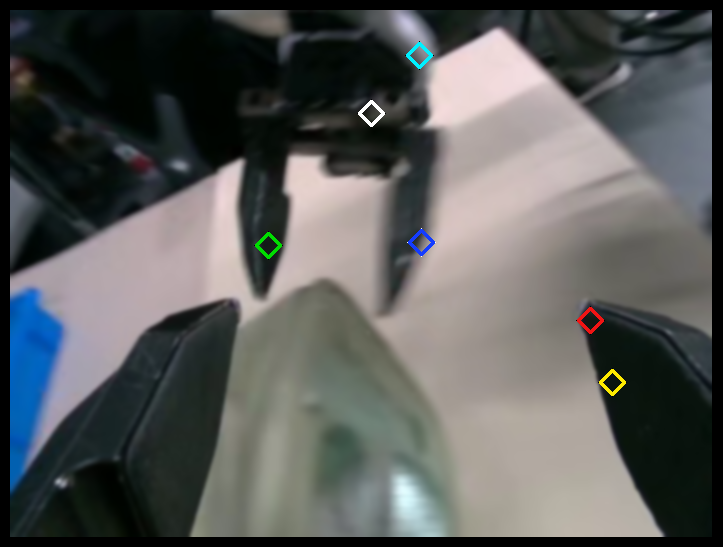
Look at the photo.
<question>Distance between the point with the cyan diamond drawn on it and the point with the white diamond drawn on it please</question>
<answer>About 28 millimeters.</answer>
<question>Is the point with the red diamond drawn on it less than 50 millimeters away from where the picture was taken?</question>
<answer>No.</answer>
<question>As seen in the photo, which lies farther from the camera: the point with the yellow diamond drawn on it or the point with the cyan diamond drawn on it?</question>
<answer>The point with the cyan diamond drawn on it.</answer>
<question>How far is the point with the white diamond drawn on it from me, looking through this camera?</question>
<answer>About 200 millimeters.</answer>
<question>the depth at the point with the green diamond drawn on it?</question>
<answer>About 222 millimeters.</answer>
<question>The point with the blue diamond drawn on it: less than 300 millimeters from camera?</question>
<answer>Yes.</answer>
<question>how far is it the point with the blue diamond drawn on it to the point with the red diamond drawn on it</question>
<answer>About 101 millimeters.</answer>
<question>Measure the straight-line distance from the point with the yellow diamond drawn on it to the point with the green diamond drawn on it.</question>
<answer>About 160 millimeters.</answer>
